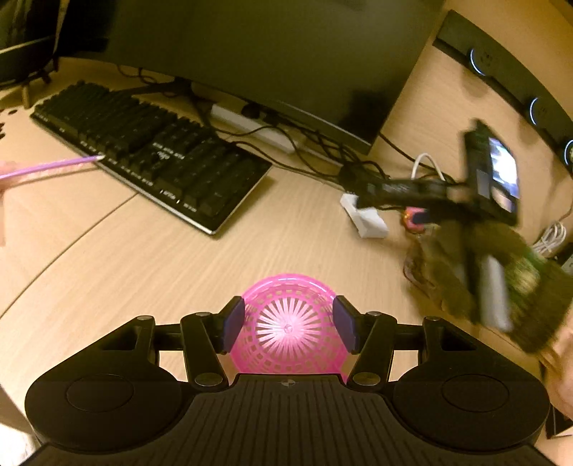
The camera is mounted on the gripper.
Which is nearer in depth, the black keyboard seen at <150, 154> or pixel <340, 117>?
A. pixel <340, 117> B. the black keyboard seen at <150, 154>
B
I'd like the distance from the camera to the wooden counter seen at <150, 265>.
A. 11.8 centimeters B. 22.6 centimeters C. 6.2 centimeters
B
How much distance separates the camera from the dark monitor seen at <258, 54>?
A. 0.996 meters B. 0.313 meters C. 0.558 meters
B
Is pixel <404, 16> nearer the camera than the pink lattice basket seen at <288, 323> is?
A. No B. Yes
A
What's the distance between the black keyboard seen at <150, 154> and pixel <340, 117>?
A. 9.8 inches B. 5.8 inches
A
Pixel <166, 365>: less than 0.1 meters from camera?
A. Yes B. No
B
